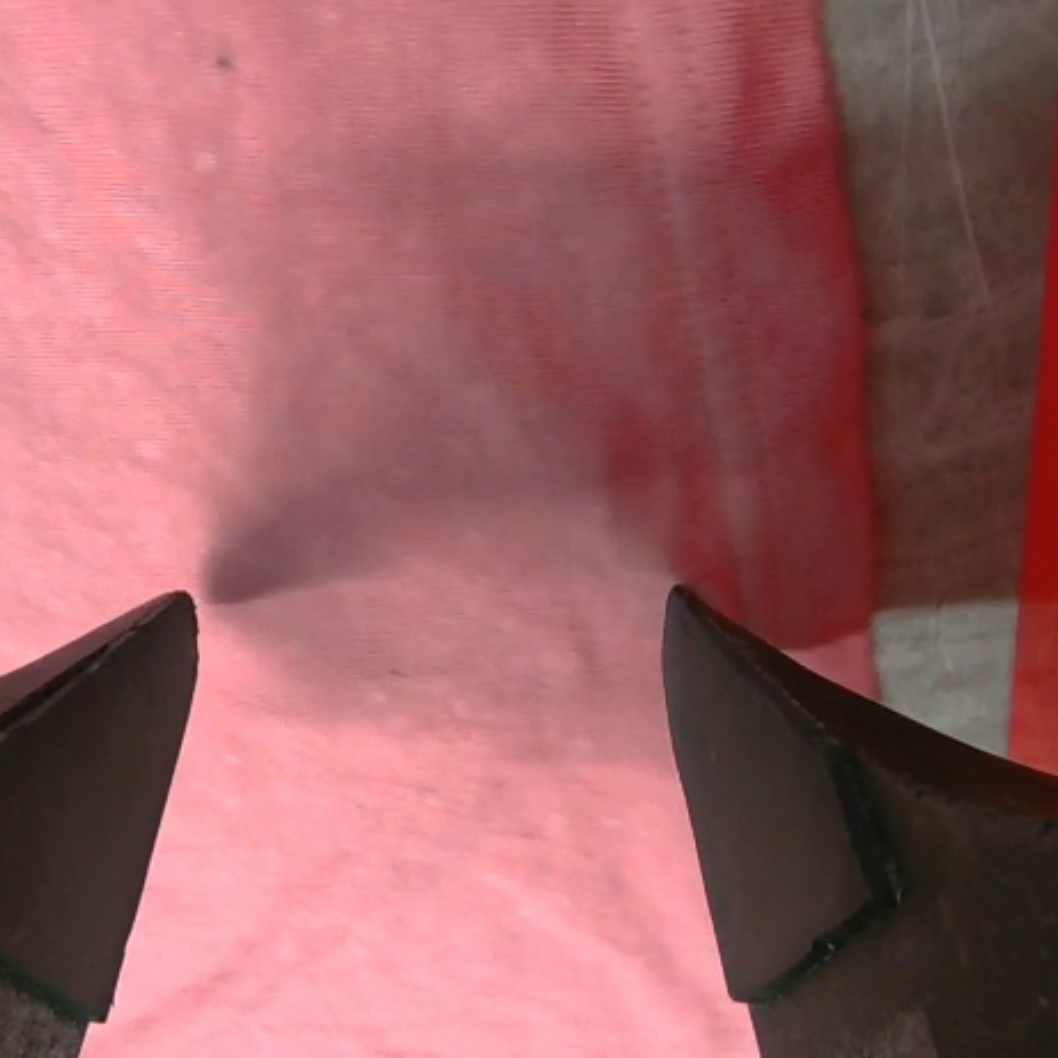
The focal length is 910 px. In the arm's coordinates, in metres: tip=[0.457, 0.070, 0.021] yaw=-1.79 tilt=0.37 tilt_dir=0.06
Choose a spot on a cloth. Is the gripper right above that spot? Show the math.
Cloth: pixel (164, 255)
Spot straight below the gripper: (430, 587)
Error right in the picture ≈ -0.037 m
Error up in the picture ≈ 0.057 m
Picture right, in the arm's axes = (cos(yaw), sin(yaw)) = (cos(-1.79), sin(-1.79)) = (-0.217, -0.976)
Picture up, in the arm's axes = (-sin(yaw), cos(yaw)) = (0.976, -0.217)
Move = error right · picture right + error up · picture up = -0.037 · (-0.217, -0.976) + 0.057 · (0.976, -0.217) = (0.064, 0.024) m
Target = tip + move = (0.457, 0.070) + (0.064, 0.024) = (0.521, 0.094) m
Distance to move = √(0.064² + 0.024²) = 0.068 m
Lined up (within 0.02 m)? 0.068 ≥ 0.02, so no
